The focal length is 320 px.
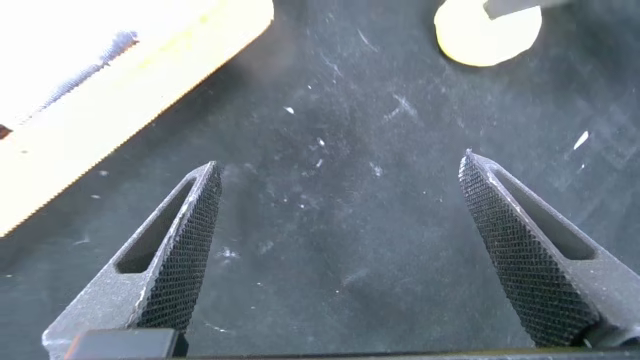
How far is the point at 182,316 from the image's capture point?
8.7 centimetres

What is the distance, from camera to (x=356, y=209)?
9.75 inches

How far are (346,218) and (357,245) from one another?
0.022m

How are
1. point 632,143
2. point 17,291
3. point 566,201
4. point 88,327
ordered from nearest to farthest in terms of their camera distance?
point 88,327, point 17,291, point 566,201, point 632,143

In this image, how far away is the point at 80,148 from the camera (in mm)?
207

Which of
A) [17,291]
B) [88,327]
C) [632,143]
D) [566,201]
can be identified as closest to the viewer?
[88,327]

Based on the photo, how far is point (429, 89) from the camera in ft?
0.911

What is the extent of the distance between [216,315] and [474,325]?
0.190 metres

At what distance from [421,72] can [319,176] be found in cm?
13.1

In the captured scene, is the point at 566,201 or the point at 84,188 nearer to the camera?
the point at 84,188

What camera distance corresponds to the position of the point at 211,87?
25.4 centimetres

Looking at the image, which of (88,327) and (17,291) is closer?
(88,327)

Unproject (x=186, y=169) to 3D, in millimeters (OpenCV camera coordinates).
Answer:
(-94, -7, 239)

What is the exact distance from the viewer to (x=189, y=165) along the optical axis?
0.786ft

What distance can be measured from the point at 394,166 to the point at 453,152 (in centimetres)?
5.4

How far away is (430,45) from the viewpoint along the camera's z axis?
287mm

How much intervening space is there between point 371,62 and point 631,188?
0.257 metres

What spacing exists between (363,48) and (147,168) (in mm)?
199

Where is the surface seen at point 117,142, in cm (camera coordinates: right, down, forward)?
(-14.2, -2.6, 23.2)

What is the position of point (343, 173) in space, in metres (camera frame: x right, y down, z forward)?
(0.023, -0.004, 0.252)

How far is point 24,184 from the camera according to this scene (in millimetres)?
194

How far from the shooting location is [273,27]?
0.888 feet
